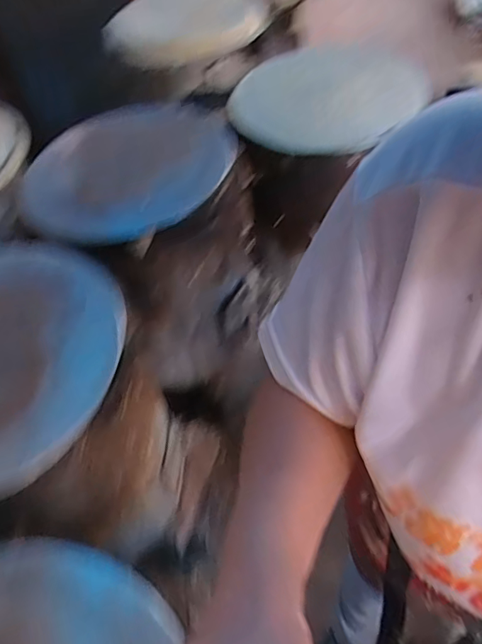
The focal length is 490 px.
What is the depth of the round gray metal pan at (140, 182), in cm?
86.7
